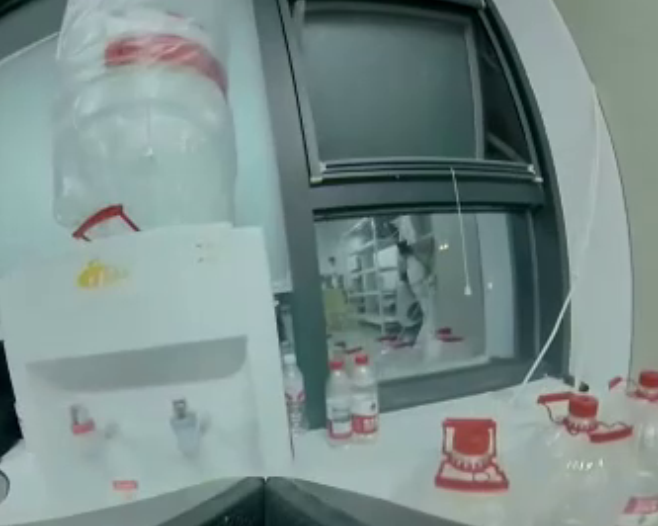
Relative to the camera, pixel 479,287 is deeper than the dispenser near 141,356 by 106 centimetres.
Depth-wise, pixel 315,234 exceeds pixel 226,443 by 59 centimetres.
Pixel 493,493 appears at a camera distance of 33 centimetres.
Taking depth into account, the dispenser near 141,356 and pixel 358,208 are 78 centimetres apart.
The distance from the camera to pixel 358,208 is 92 centimetres.
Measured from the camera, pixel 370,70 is 110 centimetres away.
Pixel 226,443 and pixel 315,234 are 65 centimetres apart.
